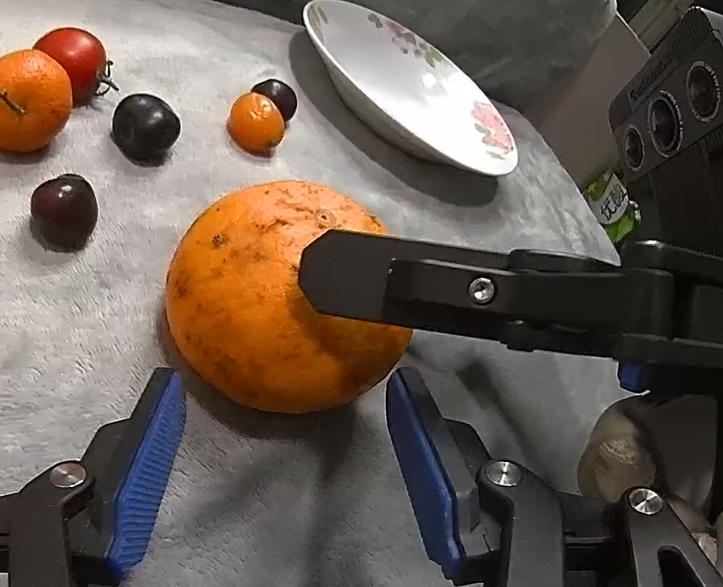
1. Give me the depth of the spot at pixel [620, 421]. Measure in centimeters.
13.8 centimeters
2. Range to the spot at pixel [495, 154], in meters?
0.335 meters
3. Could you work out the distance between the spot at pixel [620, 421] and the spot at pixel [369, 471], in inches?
3.3 inches
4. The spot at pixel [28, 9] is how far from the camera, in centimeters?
17.8 centimeters
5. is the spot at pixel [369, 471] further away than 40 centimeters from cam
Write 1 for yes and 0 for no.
0
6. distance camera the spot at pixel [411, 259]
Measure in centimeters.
10.5 centimeters
